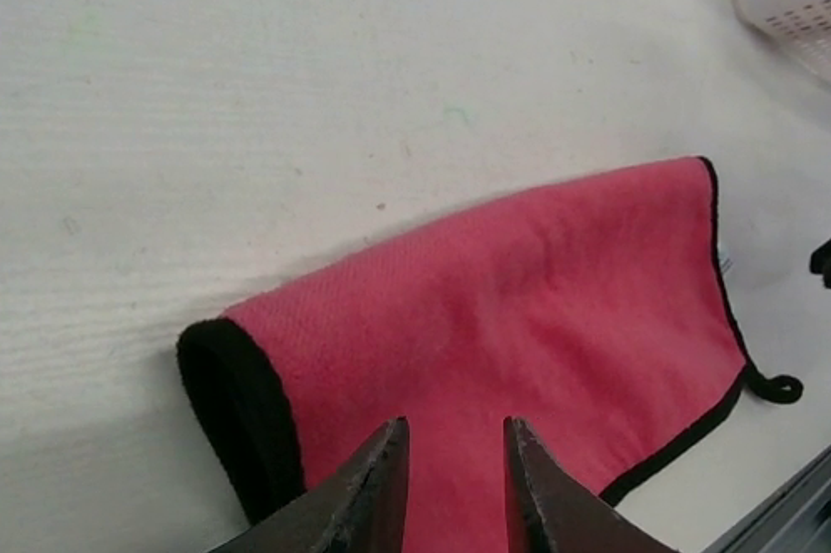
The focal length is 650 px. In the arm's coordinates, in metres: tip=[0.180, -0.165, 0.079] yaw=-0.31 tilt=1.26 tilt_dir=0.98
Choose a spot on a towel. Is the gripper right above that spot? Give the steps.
Towel: pixel (562, 308)
Going straight down, the gripper lands at: (314, 452)
Error right in the picture ≈ 0.102 m
Error up in the picture ≈ 0.066 m
Picture right, in the arm's axes = (cos(yaw), sin(yaw)) = (cos(-0.31), sin(-0.31)) = (0.952, -0.305)
Picture up, in the arm's axes = (-sin(yaw), cos(yaw)) = (0.305, 0.952)
Move = error right × picture right + error up × picture up = 0.102 × (0.952, -0.305) + 0.066 × (0.305, 0.952) = (0.117, 0.032) m
Target = tip + move = (0.180, -0.165) + (0.117, 0.032) = (0.297, -0.133) m
Distance to move = √(0.117² + 0.032²) = 0.121 m
Lined up (within 0.02 m)? 0.121 ≥ 0.02, so no
